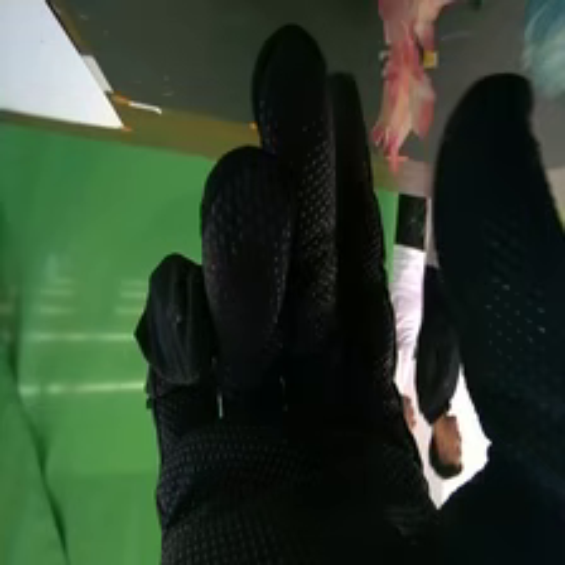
Q1. Depth to the surface at 107,220, please.
A1. 1061 millimetres

Q2. What's the distance to the surface at 36,261 from the camera position?
A2. 996 millimetres

Q3. Give an estimate of the distance between the surface at 155,541 and the surface at 16,339.
A3. 698 millimetres

Q4. What distance is the surface at 119,513 from the camera at?
A4. 1194 millimetres

Q5. Does the surface at 36,440 sit beyond the 430 millimetres mark from the camera? Yes or no?
A5. yes

Q6. I need to know if the surface at 94,364 is closer than 470 millimetres to the camera. Yes or no?
A6. no

Q7. Which sits further from the lens, the surface at 155,541 or the surface at 16,339?
A7. the surface at 155,541

